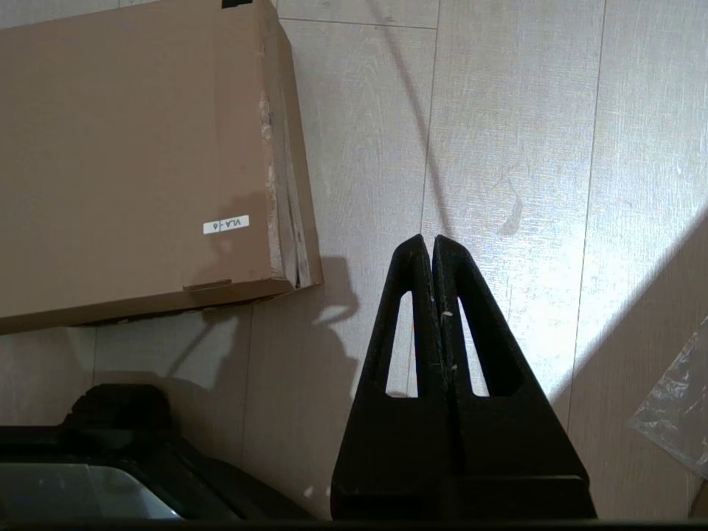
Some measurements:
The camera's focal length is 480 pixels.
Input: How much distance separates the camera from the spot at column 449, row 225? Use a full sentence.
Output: The depth of the spot at column 449, row 225 is 62.1 centimeters.
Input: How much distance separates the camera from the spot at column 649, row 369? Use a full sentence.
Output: The depth of the spot at column 649, row 369 is 61.1 centimeters.
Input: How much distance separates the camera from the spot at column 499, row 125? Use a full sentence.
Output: The depth of the spot at column 499, row 125 is 60.8 centimeters.
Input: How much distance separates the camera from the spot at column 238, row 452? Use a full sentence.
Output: The depth of the spot at column 238, row 452 is 65.4 centimeters.
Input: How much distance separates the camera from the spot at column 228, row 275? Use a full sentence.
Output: The depth of the spot at column 228, row 275 is 43.7 centimeters.
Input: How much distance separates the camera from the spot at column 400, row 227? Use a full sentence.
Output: The depth of the spot at column 400, row 227 is 62.9 centimeters.
